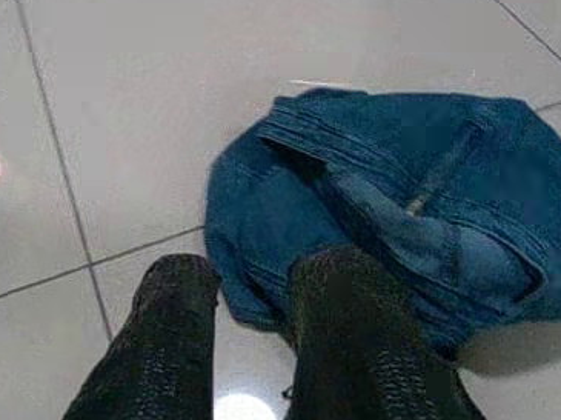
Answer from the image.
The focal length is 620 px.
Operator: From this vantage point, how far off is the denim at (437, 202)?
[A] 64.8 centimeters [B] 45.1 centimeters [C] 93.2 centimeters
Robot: [A] 64.8 centimeters
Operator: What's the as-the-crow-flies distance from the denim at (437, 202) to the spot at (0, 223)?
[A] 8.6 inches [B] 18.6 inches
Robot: [B] 18.6 inches
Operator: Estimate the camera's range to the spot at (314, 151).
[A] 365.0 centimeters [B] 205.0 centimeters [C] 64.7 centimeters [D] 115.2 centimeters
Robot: [C] 64.7 centimeters
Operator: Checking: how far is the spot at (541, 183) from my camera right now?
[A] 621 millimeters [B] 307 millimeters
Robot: [A] 621 millimeters
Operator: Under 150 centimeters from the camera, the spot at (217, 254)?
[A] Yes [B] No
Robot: [A] Yes
